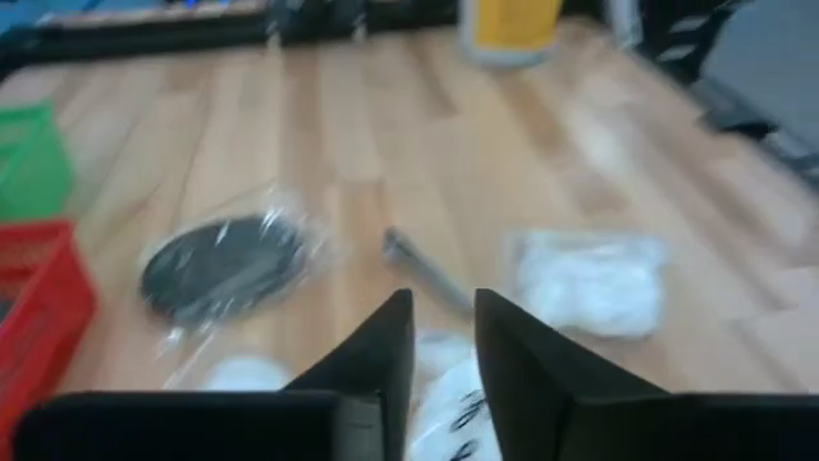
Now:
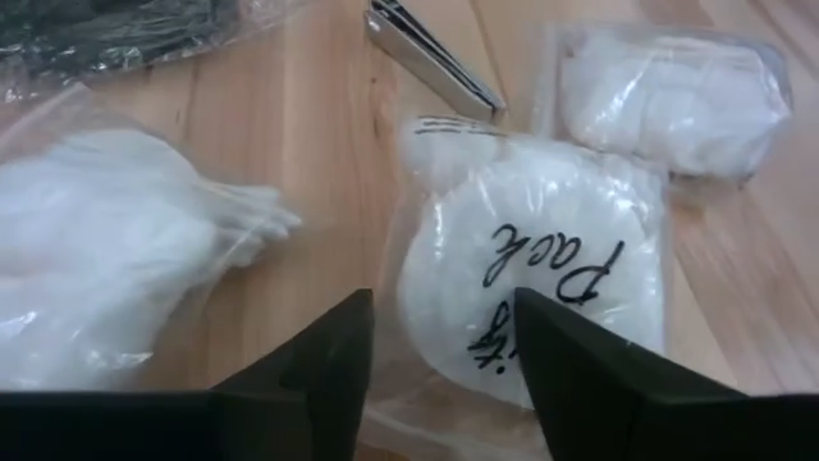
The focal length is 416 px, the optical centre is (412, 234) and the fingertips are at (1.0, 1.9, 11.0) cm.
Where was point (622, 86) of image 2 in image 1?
[557, 282]
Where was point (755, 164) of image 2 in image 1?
[650, 329]
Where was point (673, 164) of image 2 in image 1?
[598, 332]
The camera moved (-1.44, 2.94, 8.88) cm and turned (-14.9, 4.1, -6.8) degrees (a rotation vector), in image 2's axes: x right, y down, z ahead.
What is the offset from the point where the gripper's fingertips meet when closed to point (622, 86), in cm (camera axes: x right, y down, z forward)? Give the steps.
Match in image 1: (557, 282)
Lens distortion: small
With the camera's turn undone = (557, 282) rotated by (14.9, -4.1, 6.8) degrees = (524, 188)
Parallax in y = 188 − 86 = 102 px
Pixels from centre = 188 − 234 = -46 px
Depth = (focal length × move down − pixels from centre × move ahead) / parallax = (416 × 2.94 − (-46) × 8.88) / 102 = (1223.04 − (-408.48)) / 102 = 1631.52 / 102 = 16.0 cm
Right of the camera = (x − centre x) × depth / focal length = (622 − 412) × 16.0 / 416 = 8.1 cm
Down from the camera = (y − centre y) × depth / focal length = (86 − 234) × 16.0 / 416 = -5.7 cm
Offset = (right, down, depth) − fingertips = (8.1, -5.7, 16.0) − (1.0, 1.9, 11.0) = (7.1, -7.6, 5.0) cm
Between the fingers? no
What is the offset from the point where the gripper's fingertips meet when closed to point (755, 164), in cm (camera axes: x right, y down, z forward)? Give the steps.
Match in image 1: (650, 329)
Lens distortion: small
With the camera's turn undone = (650, 329) rotated by (14.9, -4.1, 6.8) degrees = (600, 242)
Parallax in x = 600 − 755 = -155 px
Pixels from centre = 600 − 412 = 188 px
Depth = (focal length × move right − pixels from centre × move ahead) / parallax = (416 × (-1.44) − 188 × 8.88) / (-155) = (-599.04 − 1669.44) / (-155) = -2268.48 / (-155) = 14.6 cm
Right of the camera ≈ 12.2 cm
Down from the camera ≈ -2.5 cm
Offset = (right, down, depth) − fingertips = (12.2, -2.5, 14.6) − (1.0, 1.9, 11.0) = (11.2, -4.4, 3.6) cm
Between the fingers? no
